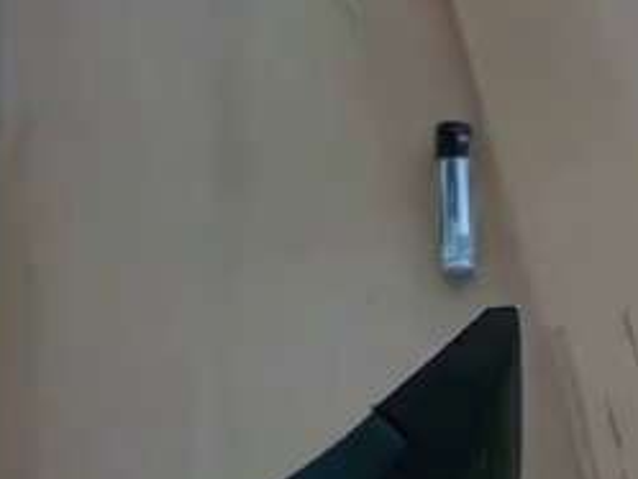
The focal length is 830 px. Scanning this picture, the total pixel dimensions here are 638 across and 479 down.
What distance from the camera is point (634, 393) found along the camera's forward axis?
0.626 ft

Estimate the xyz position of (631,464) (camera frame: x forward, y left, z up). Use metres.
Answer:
(0.185, -0.071, -0.052)

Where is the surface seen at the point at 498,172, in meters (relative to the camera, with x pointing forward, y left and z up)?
(0.223, -0.049, 0.018)

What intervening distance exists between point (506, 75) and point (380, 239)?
0.061m

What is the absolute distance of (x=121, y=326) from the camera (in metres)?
0.230

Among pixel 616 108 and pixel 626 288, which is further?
pixel 616 108

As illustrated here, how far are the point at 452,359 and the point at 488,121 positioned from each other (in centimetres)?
15.4

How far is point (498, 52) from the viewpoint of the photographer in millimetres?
239

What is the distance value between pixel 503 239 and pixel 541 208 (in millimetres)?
13

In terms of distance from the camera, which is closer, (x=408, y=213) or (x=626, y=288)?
(x=626, y=288)

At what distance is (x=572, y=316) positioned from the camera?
0.202m

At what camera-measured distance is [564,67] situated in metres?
0.232

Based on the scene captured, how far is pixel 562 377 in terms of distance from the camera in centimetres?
19.7

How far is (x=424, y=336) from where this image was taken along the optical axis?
0.209m

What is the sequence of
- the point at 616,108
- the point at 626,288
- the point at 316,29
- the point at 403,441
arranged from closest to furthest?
the point at 403,441, the point at 626,288, the point at 616,108, the point at 316,29

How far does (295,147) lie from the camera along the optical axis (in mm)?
241

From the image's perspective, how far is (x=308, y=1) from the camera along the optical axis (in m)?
0.262

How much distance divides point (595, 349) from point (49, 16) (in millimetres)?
195

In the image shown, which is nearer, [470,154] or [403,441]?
[403,441]

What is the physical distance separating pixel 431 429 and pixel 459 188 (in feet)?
0.489

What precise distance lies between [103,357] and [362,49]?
109 mm

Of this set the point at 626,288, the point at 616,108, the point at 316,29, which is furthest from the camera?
the point at 316,29

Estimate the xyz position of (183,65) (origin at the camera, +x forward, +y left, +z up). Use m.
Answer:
(0.261, 0.039, 0.052)
